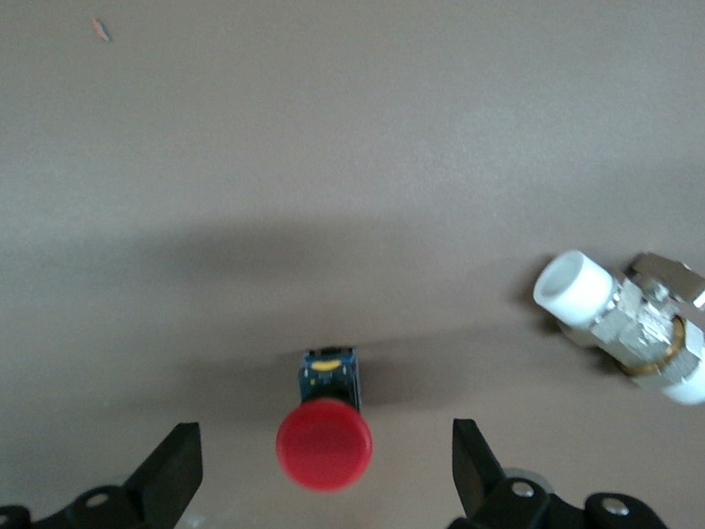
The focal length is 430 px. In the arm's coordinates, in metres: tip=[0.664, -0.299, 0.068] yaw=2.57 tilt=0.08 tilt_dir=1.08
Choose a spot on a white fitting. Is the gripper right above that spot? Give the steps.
White fitting: pixel (574, 287)
Going straight down, the gripper lands at: (329, 424)
Error right in the image ~ 0.117 m
Error up in the image ~ 0.044 m
Image right, in the arm's axes = (cos(yaw), sin(yaw)) = (cos(2.57), sin(2.57)) = (-0.841, 0.541)
Image up, in the arm's axes = (-sin(yaw), cos(yaw)) = (-0.541, -0.841)
Move = error right * image right + error up * image up = 0.117 * (-0.841, 0.541) + 0.044 * (-0.541, -0.841) = (-0.122, 0.026) m
Goal = tip + move = (0.664, -0.299) + (-0.122, 0.026) = (0.542, -0.273) m
Distance to move = sqrt((-0.122)**2 + 0.026**2) = 0.125 m
Lined up (within 0.02 m)? 0.125 >= 0.02, so no
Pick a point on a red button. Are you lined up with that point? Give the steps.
Red button: pixel (324, 438)
Going straight down, the gripper lands at: (329, 424)
Error right in the image ~ -0.002 m
Error up in the image ~ -0.006 m
Image right, in the arm's axes = (cos(yaw), sin(yaw)) = (cos(2.57), sin(2.57)) = (-0.841, 0.541)
Image up, in the arm's axes = (-sin(yaw), cos(yaw)) = (-0.541, -0.841)
Move = error right * image right + error up * image up = -0.002 * (-0.841, 0.541) + (-0.006) * (-0.541, -0.841) = (0.005, 0.004) m
Goal = tip + move = (0.664, -0.299) + (0.005, 0.004) = (0.669, -0.295) m
Distance to move = sqrt(0.005**2 + 0.004**2) = 0.006 m
Lined up (within 0.02 m)? 0.006 < 0.02, so yes
